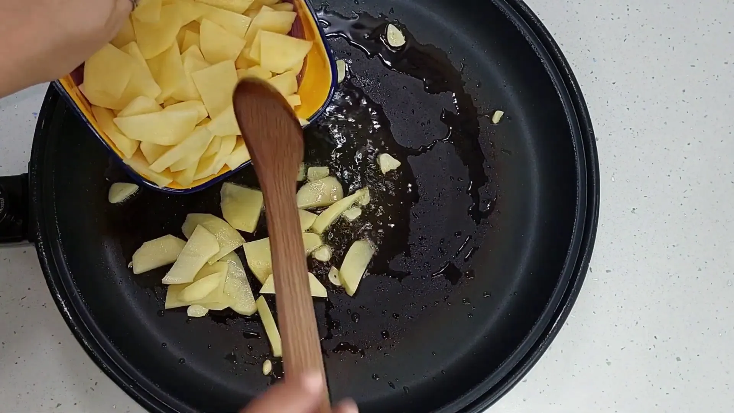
**Question:** The sliced potato at <159, 126> — how wide is it in reality, in inches? Digits only.
**Answer:** 0.7

**Question:** How much does the sliced potato at <159, 126> measure along its longest side, in inches? Digits only.
**Answer:** 1.8

**Question:** How far is the wooden spoon from where the picture was taken, in inches? Digits only.
**Answer:** 13.8

